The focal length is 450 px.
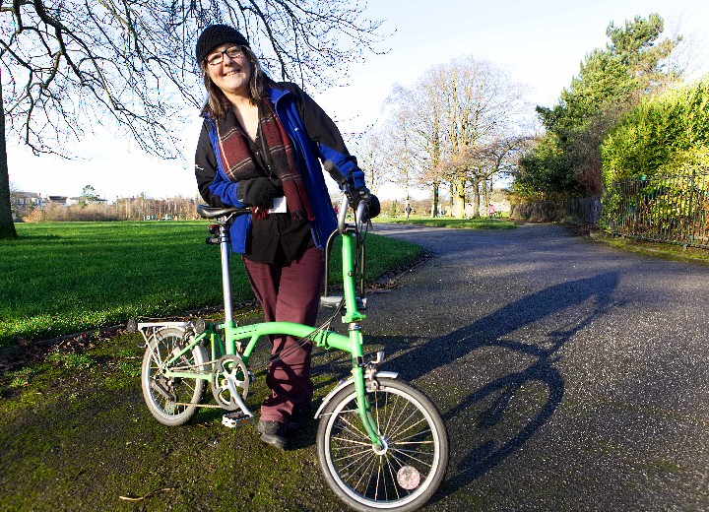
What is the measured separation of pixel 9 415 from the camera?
9.62ft

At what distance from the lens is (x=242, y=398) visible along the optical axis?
2.58m

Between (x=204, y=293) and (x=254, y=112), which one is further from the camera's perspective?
(x=204, y=293)

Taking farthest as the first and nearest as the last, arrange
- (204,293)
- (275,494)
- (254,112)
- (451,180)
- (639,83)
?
(451,180) > (639,83) > (204,293) > (254,112) > (275,494)

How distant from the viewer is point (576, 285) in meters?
6.91

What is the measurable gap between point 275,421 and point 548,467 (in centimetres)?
149

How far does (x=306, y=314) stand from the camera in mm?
2605

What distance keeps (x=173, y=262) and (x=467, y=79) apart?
34.3 meters

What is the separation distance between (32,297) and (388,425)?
5466 mm

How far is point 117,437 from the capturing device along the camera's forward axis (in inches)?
105

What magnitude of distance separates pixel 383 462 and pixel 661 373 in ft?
8.39

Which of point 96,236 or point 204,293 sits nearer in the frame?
point 204,293

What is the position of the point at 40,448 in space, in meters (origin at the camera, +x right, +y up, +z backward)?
(-1.76, -1.08, -2.55)

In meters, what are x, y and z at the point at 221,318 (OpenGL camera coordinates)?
(-1.52, -0.71, -5.18)

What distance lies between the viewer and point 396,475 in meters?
2.27

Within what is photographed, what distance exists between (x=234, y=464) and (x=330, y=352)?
1720 mm

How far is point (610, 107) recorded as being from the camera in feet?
90.2

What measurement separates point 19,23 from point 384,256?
11.1 metres

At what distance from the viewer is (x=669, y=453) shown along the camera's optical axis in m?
2.50

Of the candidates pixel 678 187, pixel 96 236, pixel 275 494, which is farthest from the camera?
pixel 96 236

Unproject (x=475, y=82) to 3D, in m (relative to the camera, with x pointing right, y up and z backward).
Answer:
(9.84, 14.17, -37.09)

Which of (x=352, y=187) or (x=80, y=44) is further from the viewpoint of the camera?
(x=80, y=44)

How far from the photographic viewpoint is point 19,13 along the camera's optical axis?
436 inches
